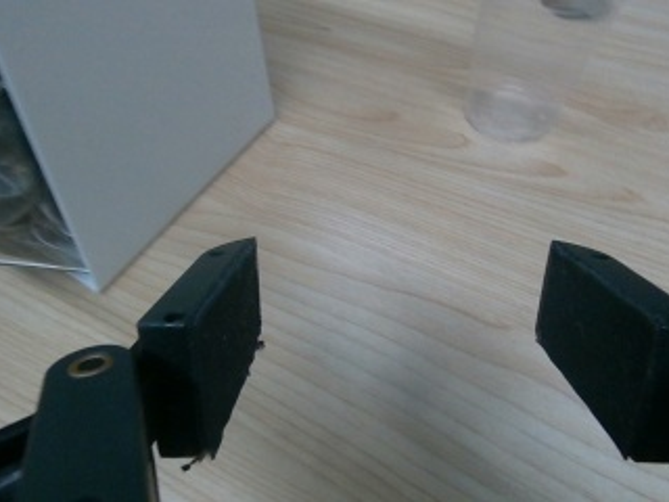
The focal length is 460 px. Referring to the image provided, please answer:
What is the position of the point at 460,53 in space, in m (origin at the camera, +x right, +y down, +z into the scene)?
(0.079, -0.123, 0.278)

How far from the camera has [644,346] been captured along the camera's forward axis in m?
0.068

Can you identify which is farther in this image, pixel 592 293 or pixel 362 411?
pixel 362 411

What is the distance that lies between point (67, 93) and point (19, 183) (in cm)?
3.5

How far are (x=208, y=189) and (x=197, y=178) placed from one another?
0.010 m

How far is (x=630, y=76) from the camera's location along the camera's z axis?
0.259 m

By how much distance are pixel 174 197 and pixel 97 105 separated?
5.8 cm

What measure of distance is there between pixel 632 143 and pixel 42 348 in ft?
0.954

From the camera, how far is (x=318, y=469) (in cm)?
15.4

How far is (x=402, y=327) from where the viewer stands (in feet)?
0.592

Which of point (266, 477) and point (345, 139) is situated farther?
point (345, 139)

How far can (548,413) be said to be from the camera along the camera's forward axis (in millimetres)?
159

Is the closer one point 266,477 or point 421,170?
point 266,477

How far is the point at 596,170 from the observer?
0.723 feet

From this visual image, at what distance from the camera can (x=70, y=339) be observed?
7.29 inches

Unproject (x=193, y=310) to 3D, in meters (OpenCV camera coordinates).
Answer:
(-0.022, 0.009, 0.072)

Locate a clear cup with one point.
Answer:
(521, 72)

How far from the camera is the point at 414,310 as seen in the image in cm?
18.4
